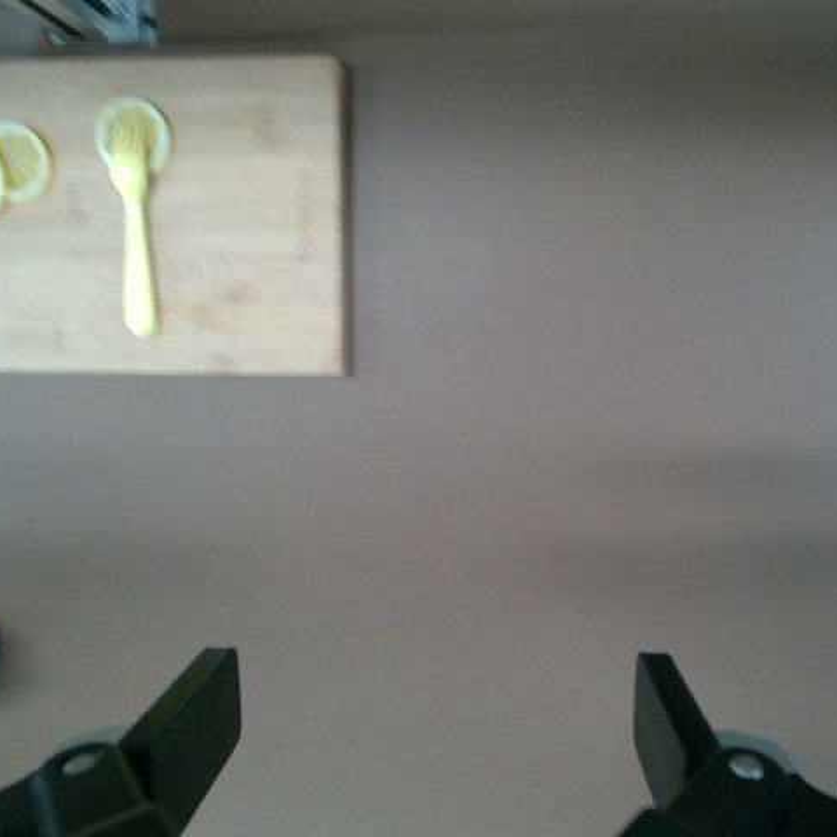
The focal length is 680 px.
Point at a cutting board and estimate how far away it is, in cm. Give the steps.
Location: (246, 196)
Edge pixels: (136, 58), (136, 372)
Size in the image = 372 − 58 = 314 px
True size ≈ 24.3 cm
Depth = focal length × true size ÷ size in the image = 680 × 24.3 ÷ 314 = 52.6 cm
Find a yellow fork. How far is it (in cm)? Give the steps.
Location: (126, 143)
Edge pixels: (126, 124), (141, 337)
Size in the image = √((141 − 126)² + (337 − 124)²) = 214 px
True size ≈ 16.3 cm
Depth = focal length × true size ÷ size in the image = 680 × 16.3 ÷ 214 = 51.8 cm
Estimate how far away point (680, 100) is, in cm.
50.0
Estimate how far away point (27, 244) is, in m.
0.539
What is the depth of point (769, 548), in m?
0.529
